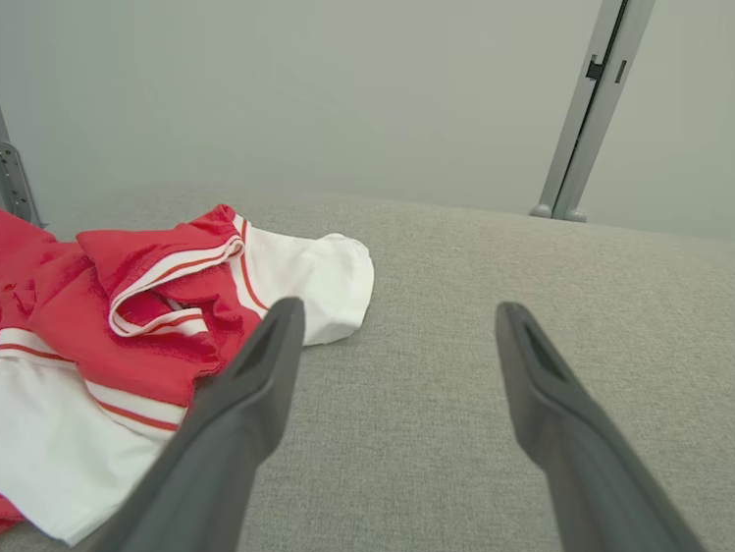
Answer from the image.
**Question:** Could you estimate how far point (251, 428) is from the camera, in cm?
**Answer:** 7.9 cm.

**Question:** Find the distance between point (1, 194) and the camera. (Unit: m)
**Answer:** 0.781 m.

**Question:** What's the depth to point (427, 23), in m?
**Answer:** 0.736 m.

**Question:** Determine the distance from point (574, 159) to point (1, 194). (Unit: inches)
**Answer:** 38.1 in.

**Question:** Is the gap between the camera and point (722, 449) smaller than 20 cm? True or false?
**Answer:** False.

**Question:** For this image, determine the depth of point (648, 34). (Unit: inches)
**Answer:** 28.6 in.

